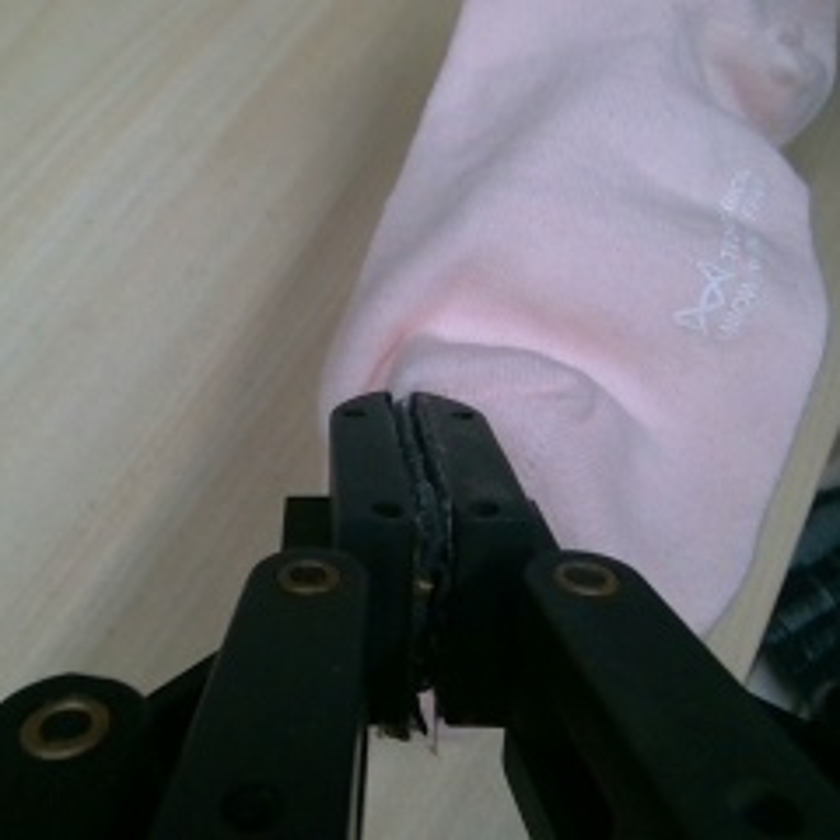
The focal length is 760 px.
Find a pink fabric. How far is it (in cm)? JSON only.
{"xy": [624, 264], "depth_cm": 11.6}
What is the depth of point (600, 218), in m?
0.118
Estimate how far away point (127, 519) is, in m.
0.176
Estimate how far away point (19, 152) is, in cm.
20.6
